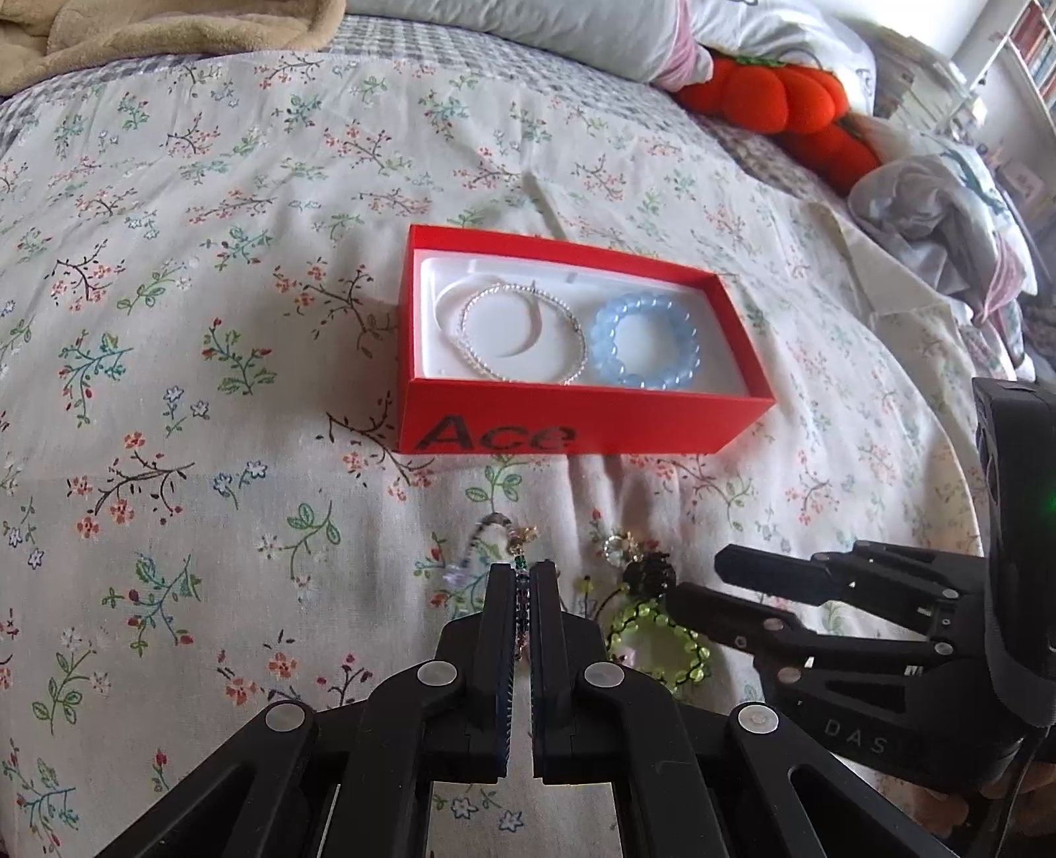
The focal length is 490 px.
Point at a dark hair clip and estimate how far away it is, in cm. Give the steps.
Location: (651, 571)
Edge pixels: (627, 588), (671, 565)
Apparent size = √((671 − 627)² + (588 − 565)²) = 50 px
Actual size ≈ 2.3 cm
Depth = focal length × actual size / apparent size = 490 × 2.3 / 50 = 22.5 cm
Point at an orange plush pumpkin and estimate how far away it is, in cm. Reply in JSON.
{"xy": [772, 86], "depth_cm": 59.0}
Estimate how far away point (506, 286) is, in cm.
23.4
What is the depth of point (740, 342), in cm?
24.8
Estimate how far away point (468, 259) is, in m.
0.23
